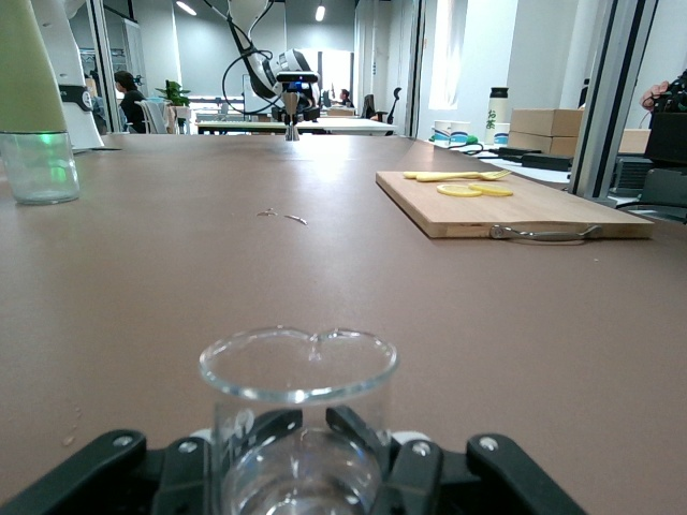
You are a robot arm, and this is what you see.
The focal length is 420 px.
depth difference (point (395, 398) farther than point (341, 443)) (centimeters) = 5.9
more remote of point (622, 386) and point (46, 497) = point (622, 386)
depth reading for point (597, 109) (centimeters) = 55.1
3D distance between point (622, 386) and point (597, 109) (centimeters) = 48.8
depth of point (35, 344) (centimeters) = 21.4
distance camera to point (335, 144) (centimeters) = 136.3
